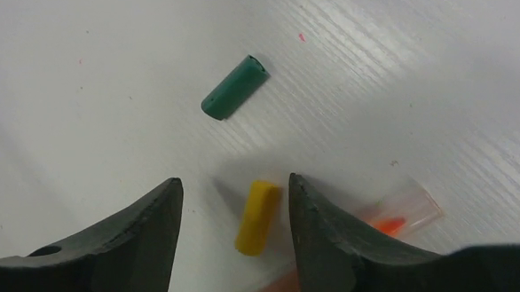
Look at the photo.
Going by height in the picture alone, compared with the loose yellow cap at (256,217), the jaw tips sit higher.
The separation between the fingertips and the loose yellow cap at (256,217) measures 0.018m.
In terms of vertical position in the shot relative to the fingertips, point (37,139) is further up.
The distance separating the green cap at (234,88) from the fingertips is 0.040m.
